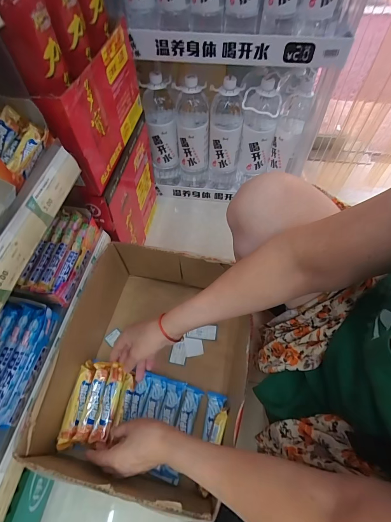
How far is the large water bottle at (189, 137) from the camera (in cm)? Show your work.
Edge pixels: (191, 74), (195, 187)
Real size ~ 31.8 cm
Apparent size = sqrt((195 - 191)**2 + (187 - 74)**2) = 113 px
Focal length ~ 280 px
Distance from the camera = focal length * real size / apparent size = 280 * 31.8 / 113 = 78.8 cm
